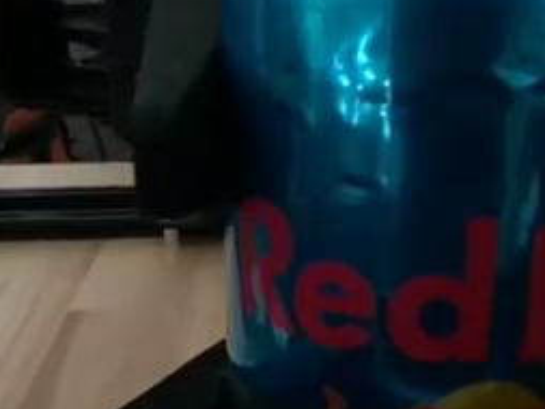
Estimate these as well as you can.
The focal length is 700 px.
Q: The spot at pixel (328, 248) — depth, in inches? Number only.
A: 2.8
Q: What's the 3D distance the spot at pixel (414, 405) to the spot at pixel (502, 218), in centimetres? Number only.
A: 2.1
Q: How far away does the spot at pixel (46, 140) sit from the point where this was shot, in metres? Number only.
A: 2.414
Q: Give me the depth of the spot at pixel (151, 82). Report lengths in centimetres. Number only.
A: 7.9
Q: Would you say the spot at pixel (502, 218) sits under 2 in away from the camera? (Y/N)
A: N.
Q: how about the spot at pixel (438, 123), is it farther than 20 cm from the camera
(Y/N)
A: N.
